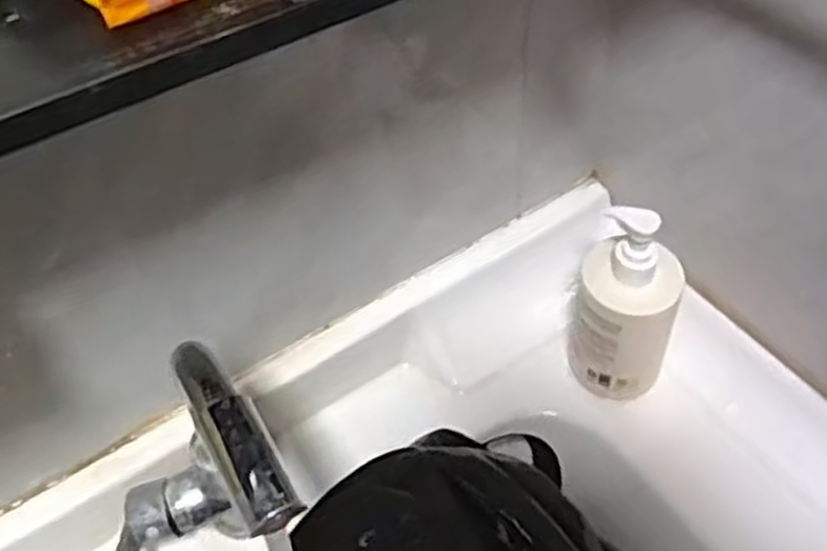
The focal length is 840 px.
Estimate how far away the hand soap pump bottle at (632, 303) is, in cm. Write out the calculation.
Edge pixels: (652, 210), (596, 395)
Real size ≈ 14.8 cm
Apparent size = √((652 - 596)² + (395 - 210)²) = 193 px
Depth = focal length × real size / apparent size = 840 × 14.8 / 193 = 64.4 cm
